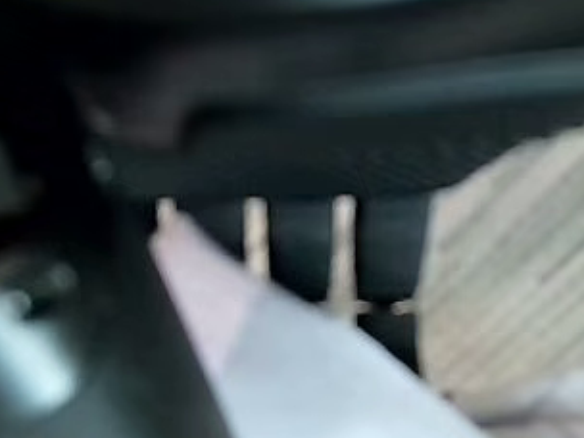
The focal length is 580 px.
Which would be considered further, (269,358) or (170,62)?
(269,358)

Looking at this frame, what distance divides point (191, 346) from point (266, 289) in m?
0.036

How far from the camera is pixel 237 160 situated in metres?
0.075

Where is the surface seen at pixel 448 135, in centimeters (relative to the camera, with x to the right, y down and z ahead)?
(1.9, -1.0, 7.2)

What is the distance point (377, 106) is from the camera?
65 mm

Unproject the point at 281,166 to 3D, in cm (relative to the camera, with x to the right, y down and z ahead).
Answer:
(-0.1, -0.7, 7.7)

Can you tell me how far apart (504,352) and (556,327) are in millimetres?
72

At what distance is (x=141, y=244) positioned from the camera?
0.079 metres

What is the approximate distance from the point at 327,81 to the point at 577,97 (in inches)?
1.09

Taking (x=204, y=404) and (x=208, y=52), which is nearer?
(x=208, y=52)

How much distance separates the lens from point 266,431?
0.109m

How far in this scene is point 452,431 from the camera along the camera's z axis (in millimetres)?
115

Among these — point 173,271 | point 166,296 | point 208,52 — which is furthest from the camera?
point 173,271

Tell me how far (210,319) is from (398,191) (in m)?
0.044

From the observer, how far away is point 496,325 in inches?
30.55

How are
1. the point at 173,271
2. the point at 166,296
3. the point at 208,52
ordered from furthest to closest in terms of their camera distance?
the point at 173,271
the point at 166,296
the point at 208,52

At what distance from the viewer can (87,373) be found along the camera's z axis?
0.214ft

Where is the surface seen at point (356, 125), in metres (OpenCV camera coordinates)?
(0.007, -0.010, 0.069)

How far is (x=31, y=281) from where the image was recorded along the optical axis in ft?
0.206

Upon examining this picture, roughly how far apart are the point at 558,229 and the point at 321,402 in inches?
29.18

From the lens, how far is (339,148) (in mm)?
74
